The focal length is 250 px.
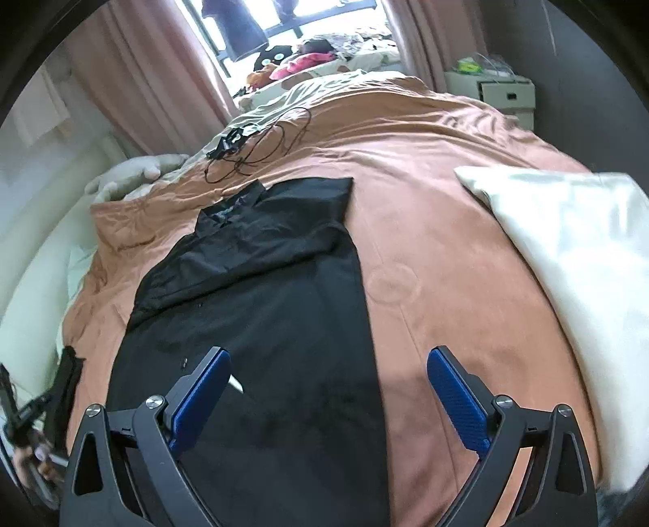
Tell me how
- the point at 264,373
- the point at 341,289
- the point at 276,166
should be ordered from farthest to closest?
the point at 276,166
the point at 341,289
the point at 264,373

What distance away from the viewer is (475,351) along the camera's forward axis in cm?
18.2

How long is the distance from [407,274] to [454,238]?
0.073 m

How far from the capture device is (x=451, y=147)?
36.9cm

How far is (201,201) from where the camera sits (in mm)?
663

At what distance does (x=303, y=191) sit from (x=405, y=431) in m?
0.377

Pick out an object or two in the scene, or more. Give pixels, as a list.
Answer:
- white pillow (568, 259)

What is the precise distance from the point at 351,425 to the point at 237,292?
0.752 ft

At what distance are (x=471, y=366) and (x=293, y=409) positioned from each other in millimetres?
157

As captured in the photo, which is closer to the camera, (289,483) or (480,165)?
(289,483)

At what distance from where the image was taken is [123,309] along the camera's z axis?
1.635 feet

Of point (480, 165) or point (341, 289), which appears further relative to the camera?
point (480, 165)

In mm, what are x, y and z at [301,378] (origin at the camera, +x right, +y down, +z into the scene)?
(-24, 90, 214)

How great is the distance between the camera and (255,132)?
0.678m

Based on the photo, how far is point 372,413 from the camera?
0.180 meters

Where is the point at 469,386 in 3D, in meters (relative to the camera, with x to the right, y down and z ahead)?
(0.052, 0.039, 0.076)

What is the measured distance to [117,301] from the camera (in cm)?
55.5

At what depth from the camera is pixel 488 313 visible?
195 millimetres
